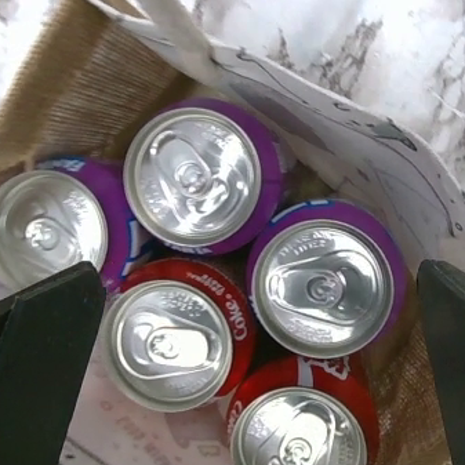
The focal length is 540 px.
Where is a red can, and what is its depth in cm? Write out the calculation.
Pixel: (302, 416)
Endpoints: (231, 445), (379, 427)
Apparent size = sqrt((379 - 231)^2 + (445 - 427)^2) = 149 px
True size ≈ 6.0 cm
Distance from the camera = focal length * true size / apparent size = 540 * 6.0 / 149 = 21.7 cm
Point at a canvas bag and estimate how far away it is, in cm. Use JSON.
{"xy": [91, 80], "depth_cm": 21.5}
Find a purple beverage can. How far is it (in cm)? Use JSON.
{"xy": [61, 215], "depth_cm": 21.8}
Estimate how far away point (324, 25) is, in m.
0.31
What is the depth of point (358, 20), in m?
0.31
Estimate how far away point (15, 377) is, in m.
0.10
